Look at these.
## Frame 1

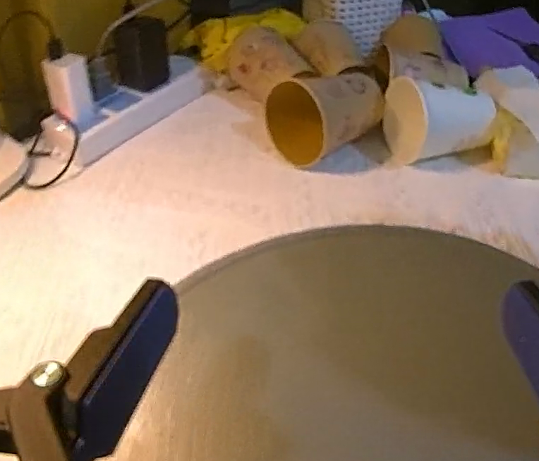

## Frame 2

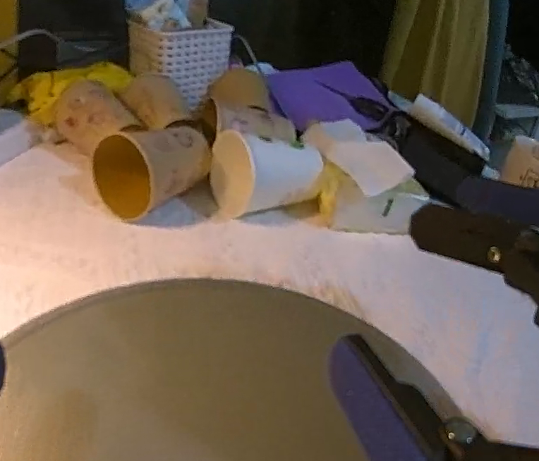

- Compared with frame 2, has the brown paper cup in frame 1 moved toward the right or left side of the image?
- Right.
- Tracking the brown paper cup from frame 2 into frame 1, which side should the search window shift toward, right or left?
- Right.
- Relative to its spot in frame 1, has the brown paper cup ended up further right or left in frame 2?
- Left.
